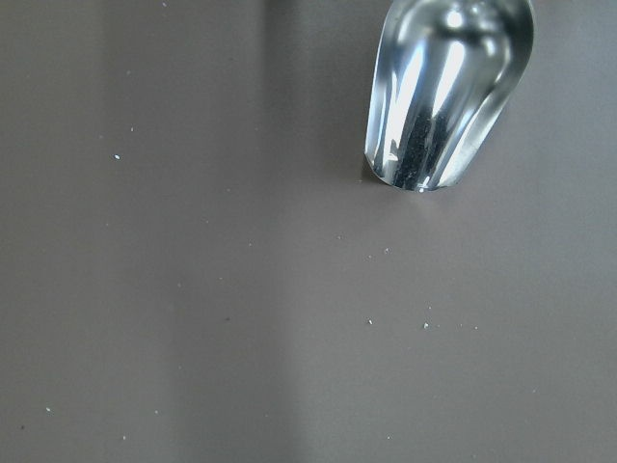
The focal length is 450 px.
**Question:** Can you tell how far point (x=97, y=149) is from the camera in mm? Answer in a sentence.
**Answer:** In camera coordinates, point (x=97, y=149) has a depth of 333 millimetres.

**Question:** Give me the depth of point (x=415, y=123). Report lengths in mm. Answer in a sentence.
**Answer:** The distance between the lens and point (x=415, y=123) is 306 millimetres.

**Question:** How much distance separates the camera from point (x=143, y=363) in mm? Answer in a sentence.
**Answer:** Point (x=143, y=363) lies at roughly 335 millimetres from the camera.

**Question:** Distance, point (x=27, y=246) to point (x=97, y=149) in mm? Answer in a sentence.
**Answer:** In the real scene, point (x=27, y=246) and point (x=97, y=149) are separated by 91 millimetres, point to point.

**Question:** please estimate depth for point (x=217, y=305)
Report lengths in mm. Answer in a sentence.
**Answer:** From the lens, point (x=217, y=305) is about 332 millimetres away.

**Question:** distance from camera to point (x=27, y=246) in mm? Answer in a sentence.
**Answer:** Point (x=27, y=246) sits 337 millimetres from the camera.

